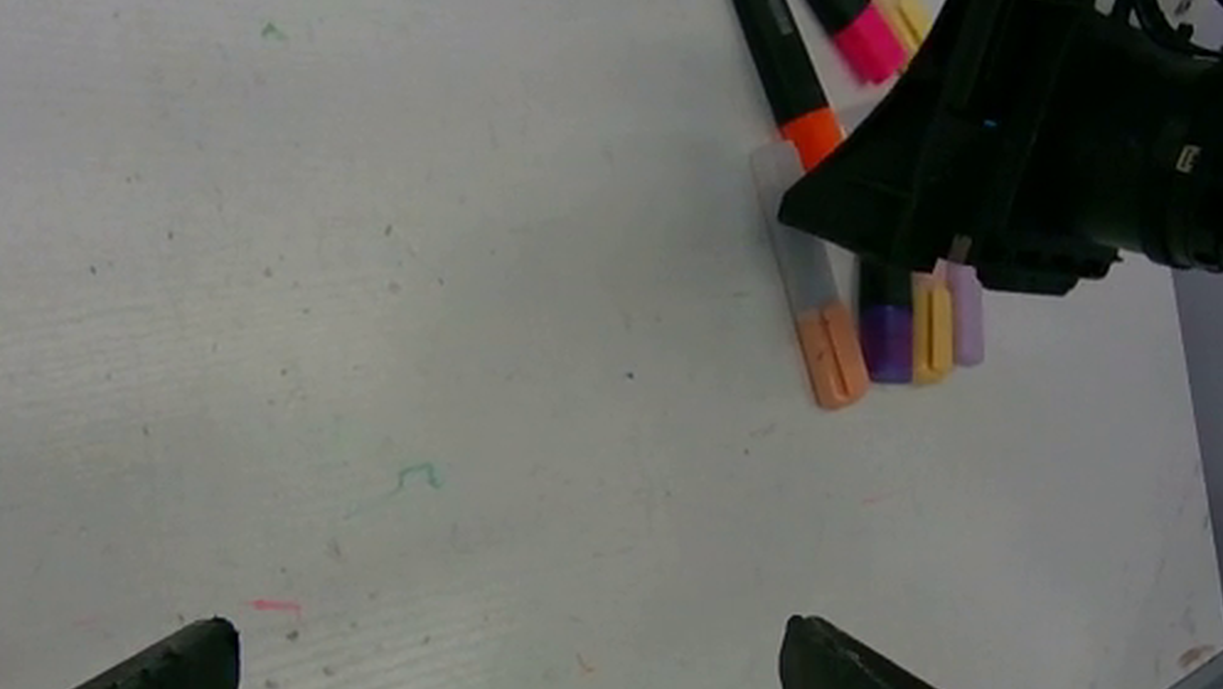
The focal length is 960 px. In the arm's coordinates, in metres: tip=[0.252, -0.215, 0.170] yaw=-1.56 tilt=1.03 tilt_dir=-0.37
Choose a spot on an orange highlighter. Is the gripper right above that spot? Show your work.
Orange highlighter: at (808, 124)
Spot straight below the gripper: (246, 588)
Gap right in the image ≈ 0.229 m
Gap up in the image ≈ 0.197 m
Image right, in the arm's axes = (cos(yaw), sin(yaw)) = (cos(-1.56), sin(-1.56)) = (0.011, -1.000)
Image up, in the arm's axes = (-sin(yaw), cos(yaw)) = (1.000, 0.011)
Move = gap right × image right + gap up × image up = 0.229 × (0.011, -1.000) + 0.197 × (1.000, 0.011) = (0.200, -0.227) m
New position = tip + move = (0.252, -0.215) + (0.200, -0.227) = (0.452, -0.442) m
Distance to move = √(0.200² + (-0.227)²) = 0.303 m
Lined up (within 0.02 m)? 0.303 ≥ 0.02, so no
